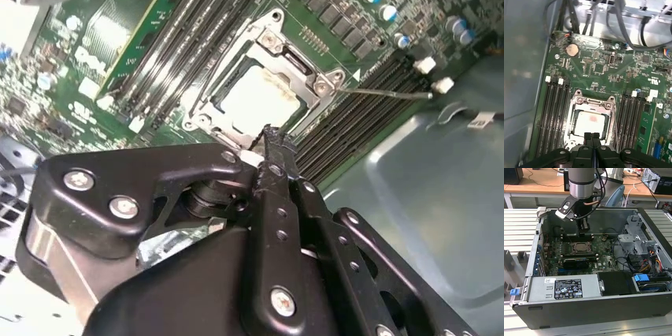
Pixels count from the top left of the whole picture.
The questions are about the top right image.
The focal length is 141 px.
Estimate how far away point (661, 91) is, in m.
0.230
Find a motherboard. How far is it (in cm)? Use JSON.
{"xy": [620, 68], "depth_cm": 23.2}
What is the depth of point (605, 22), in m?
0.249
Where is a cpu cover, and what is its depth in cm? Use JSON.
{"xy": [591, 103], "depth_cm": 22.5}
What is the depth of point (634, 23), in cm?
24.7
